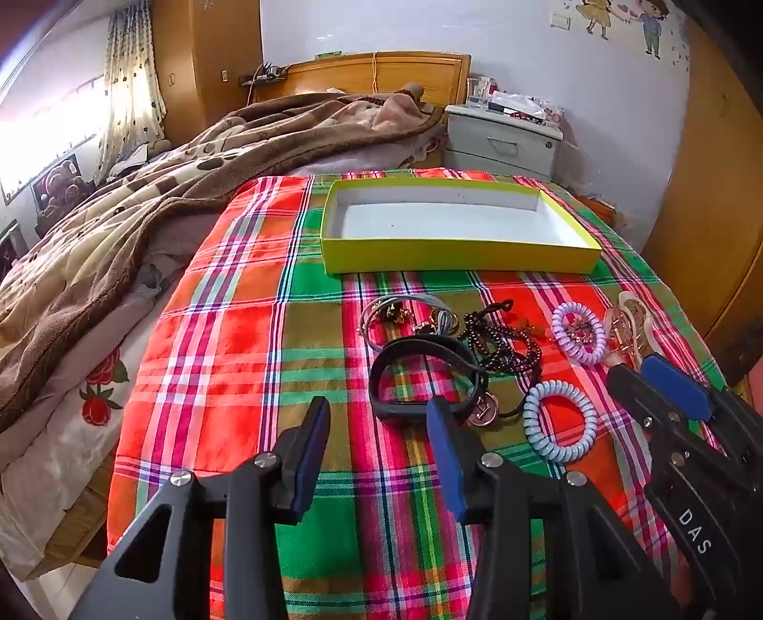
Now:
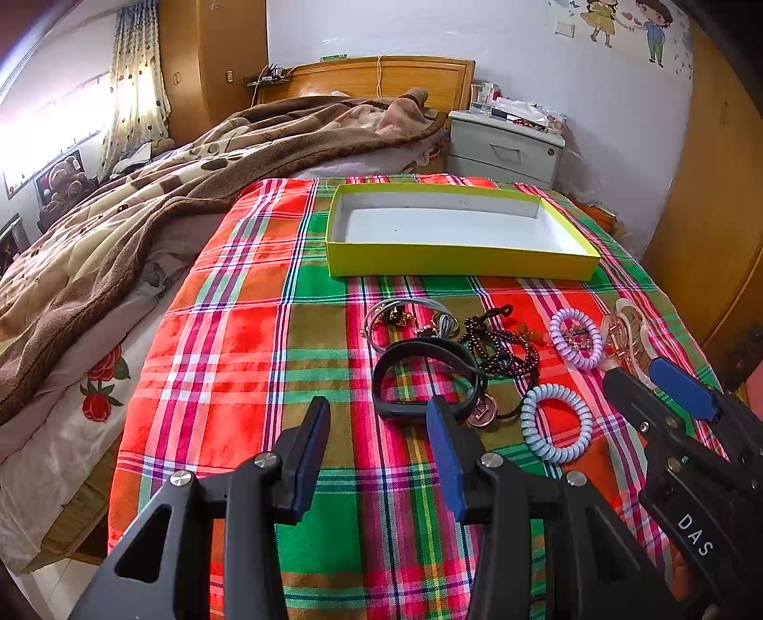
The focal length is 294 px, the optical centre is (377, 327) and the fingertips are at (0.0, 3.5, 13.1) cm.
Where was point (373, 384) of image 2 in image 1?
[371, 384]
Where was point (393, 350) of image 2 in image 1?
[390, 348]
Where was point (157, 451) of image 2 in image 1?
[153, 455]
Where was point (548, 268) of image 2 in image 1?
[549, 261]
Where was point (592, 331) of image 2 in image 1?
[595, 325]
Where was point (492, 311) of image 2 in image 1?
[492, 306]
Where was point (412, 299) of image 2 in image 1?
[410, 295]
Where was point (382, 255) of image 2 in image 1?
[379, 251]
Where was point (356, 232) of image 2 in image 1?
[353, 228]
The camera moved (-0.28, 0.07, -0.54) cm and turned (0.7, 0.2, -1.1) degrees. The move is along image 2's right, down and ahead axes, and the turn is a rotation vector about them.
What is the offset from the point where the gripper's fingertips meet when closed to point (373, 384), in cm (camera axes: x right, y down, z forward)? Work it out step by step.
Match in image 1: (371, 384)
Lens distortion: small
Without the rotation = (371, 384) rotated by (-0.7, -0.2, 1.1) degrees = (369, 388)
Shift in x = 369 - 373 = -4 px, too small to triangulate
Depth: about 16.9 cm
Right of the camera = (x - centre x) * depth / focal length = (373 - 377) * 16.9 / 294 = -0.2 cm
Down from the camera = (y - centre y) * depth / focal length = (384 - 327) * 16.9 / 294 = 3.3 cm
From the fingertips = (right, down, depth) - fingertips = (-0.2, 3.3, 16.9) - (0.0, 3.5, 13.1) = (-0.2, -0.2, 3.8) cm
Between the fingers? no
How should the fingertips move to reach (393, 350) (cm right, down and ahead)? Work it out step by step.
Match in image 1: (390, 348)
Lens distortion: small
Without the rotation = (390, 348) rotated by (-0.7, -0.2, 1.1) degrees = (389, 352)
Shift in x = 389 - 393 = -4 px, too small to triangulate
Depth: about 18.1 cm
Right of the camera = (x - centre x) * depth / focal length = (393 - 377) * 18.1 / 294 = 1.0 cm
Down from the camera = (y - centre y) * depth / focal length = (350 - 327) * 18.1 / 294 = 1.4 cm
From the fingertips = (right, down, depth) - fingertips = (1.0, 1.4, 18.1) - (0.0, 3.5, 13.1) = (1.0, -2.1, 5.0) cm
Between the fingers? no
